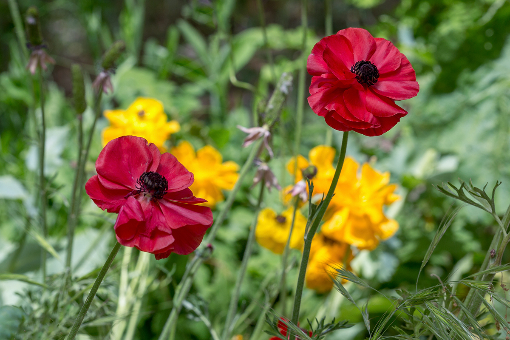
Q1. Tell me the distance from the camera to the point at <364, 45>. Report lengths in centimeters. Roughly is fine. Answer in a sentence.
A1. Relative to the camera, the point at <364, 45> sits at a depth of 27 centimeters.

Q2. Check whether the distance from the camera to the red ranunculus flower located at <148, 197> exceeds 50 centimeters. (Y/N)
A2. N

Q3. Give me the range from the camera to the thin wiry stem located at <41, 172>. Report lengths in centimeters. Roughly is fine. Answer in a sentence.
A3. The thin wiry stem located at <41, 172> has a depth from the camera of 37 centimeters.

Q4. Distance of the green seed pod located at <78, 89> from the lens, in centimeters? Roughly is fine. Answer in a sentence.
A4. The camera is separated from the green seed pod located at <78, 89> by 36 centimeters.

Q5. Which of the two, the point at <323, 250> or the red petal located at <126, 160>, is further from the camera? Answer in a sentence.
A5. Seen from the camera, of the point at <323, 250> and the red petal located at <126, 160> the further one is the point at <323, 250>.

